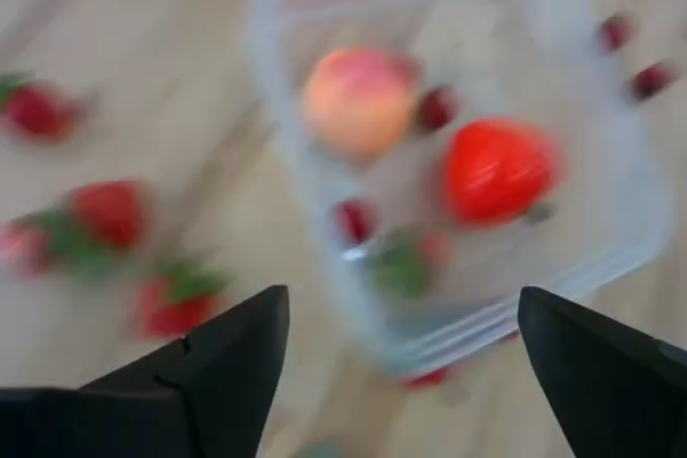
Should someone behind the camera, looking the same way, grab the large red fruit at (500,162) with their left or right hand to avoid reaching across their body?
A. right B. left
A. right

From the camera's view, does the large red fruit at (500,162) add to the count of things on the gripper's left side?
A. yes B. no
B. no

